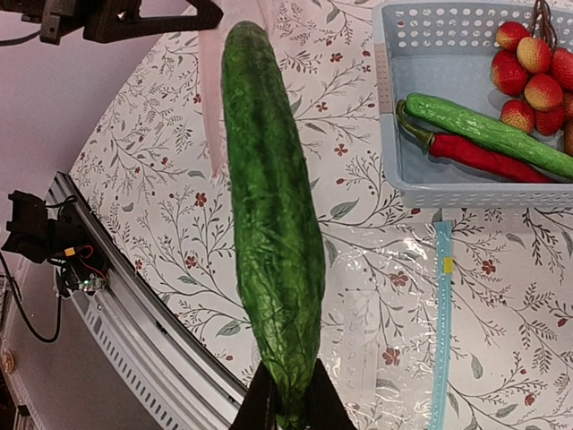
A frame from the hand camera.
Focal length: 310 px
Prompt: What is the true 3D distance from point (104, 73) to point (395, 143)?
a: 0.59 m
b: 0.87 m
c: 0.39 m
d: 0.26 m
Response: a

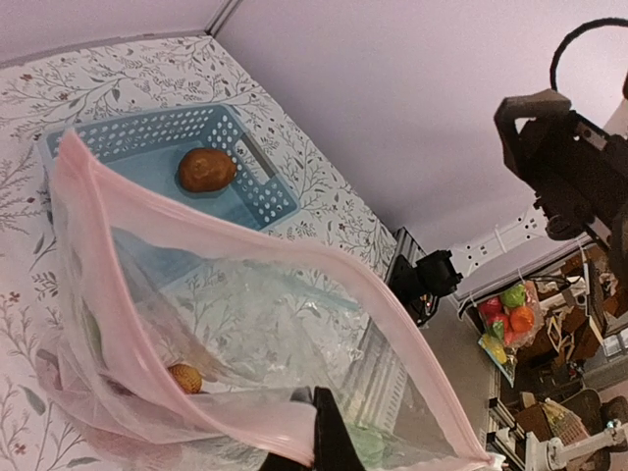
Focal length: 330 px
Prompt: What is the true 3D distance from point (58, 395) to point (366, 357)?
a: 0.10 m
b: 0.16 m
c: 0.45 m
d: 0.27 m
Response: c

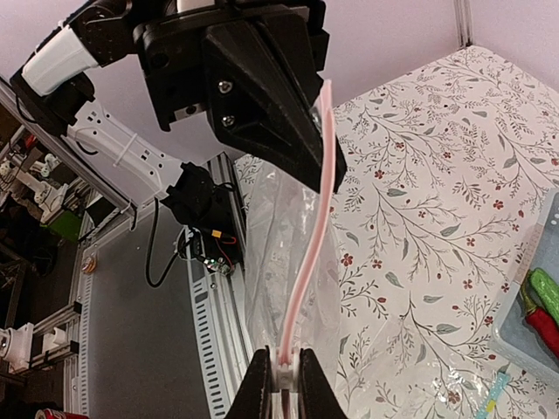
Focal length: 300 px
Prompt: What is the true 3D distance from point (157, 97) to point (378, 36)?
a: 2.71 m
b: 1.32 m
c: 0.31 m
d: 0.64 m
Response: d

